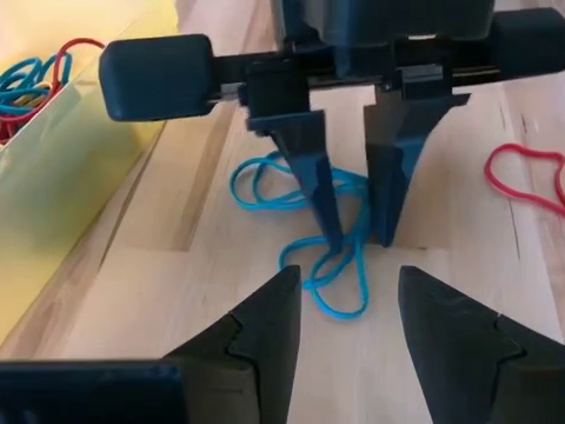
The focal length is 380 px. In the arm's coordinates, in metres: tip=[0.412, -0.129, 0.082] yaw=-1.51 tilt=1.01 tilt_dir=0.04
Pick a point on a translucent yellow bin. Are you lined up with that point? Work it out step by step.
Translucent yellow bin: at (15, 218)
Where the gripper would land if lowered vertically: (337, 358)
Offset right in the picture ≈ -0.138 m
Offset up in the picture ≈ 0.046 m
Picture right, in the arm's axes = (cos(yaw), sin(yaw)) = (cos(-1.51), sin(-1.51)) = (0.061, -0.998)
Picture up, in the arm's axes = (-sin(yaw), cos(yaw)) = (0.998, 0.061)
Move = offset right × picture right + offset up × picture up = -0.138 × (0.061, -0.998) + 0.046 × (0.998, 0.061) = (0.037, 0.141) m
Goal = tip + move = (0.412, -0.129) + (0.037, 0.141) = (0.449, 0.012) m
Distance to move = √(0.037² + 0.141²) = 0.146 m
Lined up (within 0.02 m)? 0.146 ≥ 0.02, so no
